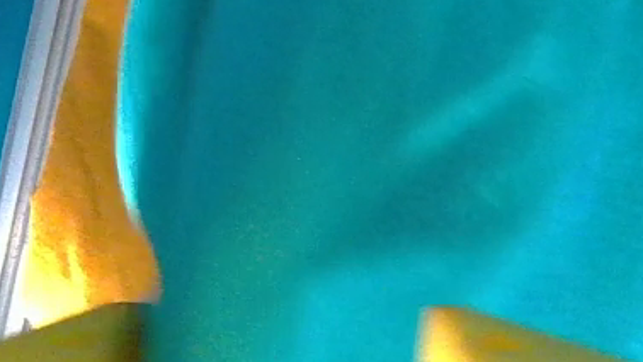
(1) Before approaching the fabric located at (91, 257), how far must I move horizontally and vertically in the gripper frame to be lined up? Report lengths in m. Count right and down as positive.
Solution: [-0.061, 0.068]
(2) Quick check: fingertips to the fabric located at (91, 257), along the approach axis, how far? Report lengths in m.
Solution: 0.097
